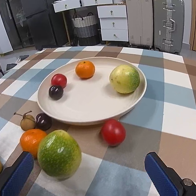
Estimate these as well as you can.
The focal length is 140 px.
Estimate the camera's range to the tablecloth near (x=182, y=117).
The distance from the camera to the tablecloth near (x=182, y=117) is 20.3 cm.

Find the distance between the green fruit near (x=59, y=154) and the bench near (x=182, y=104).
distance from the green fruit near (x=59, y=154) to the bench near (x=182, y=104) is roughly 23.2 cm

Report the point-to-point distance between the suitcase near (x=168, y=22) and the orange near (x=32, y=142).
Straight-line distance, the suitcase near (x=168, y=22) to the orange near (x=32, y=142): 171.7 cm.

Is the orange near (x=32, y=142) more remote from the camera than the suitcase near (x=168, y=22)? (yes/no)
no

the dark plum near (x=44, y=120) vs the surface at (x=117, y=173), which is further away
Of the pair the dark plum near (x=44, y=120) and the surface at (x=117, y=173), the one farther out is the dark plum near (x=44, y=120).

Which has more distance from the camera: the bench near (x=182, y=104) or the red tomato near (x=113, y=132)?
From the camera's viewpoint, the farther of the red tomato near (x=113, y=132) and the bench near (x=182, y=104) is the bench.

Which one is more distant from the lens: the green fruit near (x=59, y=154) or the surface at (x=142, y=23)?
Between the surface at (x=142, y=23) and the green fruit near (x=59, y=154), the one that lies farther from the camera is the surface at (x=142, y=23).

